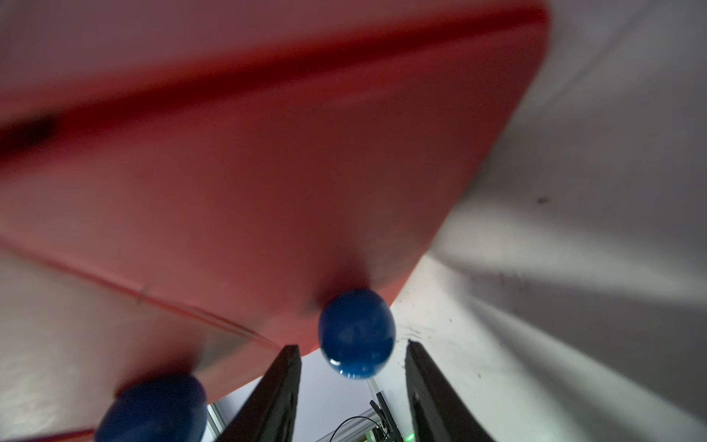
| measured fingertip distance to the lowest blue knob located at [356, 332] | 16 millimeters |
